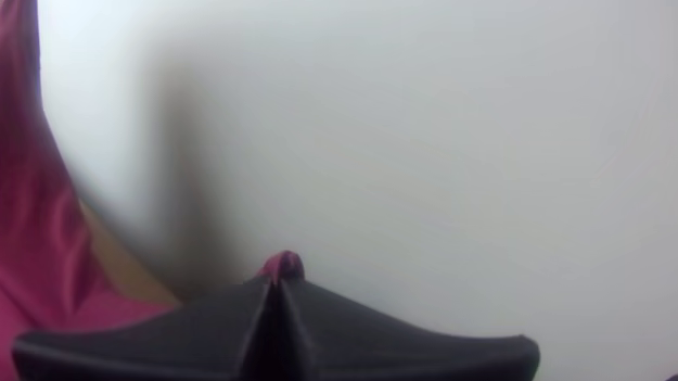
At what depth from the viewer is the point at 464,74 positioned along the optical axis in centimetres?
41.8

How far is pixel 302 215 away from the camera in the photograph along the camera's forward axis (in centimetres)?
51.2

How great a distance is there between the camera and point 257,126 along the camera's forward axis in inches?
19.93

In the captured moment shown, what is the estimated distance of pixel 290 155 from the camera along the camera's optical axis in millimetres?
500

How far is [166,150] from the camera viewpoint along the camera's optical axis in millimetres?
562

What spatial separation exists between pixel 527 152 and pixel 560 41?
0.146 metres

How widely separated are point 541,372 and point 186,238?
0.613 m

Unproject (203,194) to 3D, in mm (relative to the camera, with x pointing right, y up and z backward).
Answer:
(-211, -7, -555)

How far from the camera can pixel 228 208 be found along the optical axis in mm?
545

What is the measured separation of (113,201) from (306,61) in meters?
0.460

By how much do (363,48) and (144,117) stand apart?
38.5 cm

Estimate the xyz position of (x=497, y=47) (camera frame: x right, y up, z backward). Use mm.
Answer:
(197, 169, -400)

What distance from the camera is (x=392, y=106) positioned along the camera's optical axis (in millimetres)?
451

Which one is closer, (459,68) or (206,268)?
(459,68)

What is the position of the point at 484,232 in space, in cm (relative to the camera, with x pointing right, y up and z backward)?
(18.6, -5.3, -44.8)

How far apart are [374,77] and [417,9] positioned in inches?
4.12

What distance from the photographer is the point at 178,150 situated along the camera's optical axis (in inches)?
21.81

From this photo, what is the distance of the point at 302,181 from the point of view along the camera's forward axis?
50.3 cm

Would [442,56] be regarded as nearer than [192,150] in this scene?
Yes

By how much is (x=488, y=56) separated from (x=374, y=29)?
0.478 feet
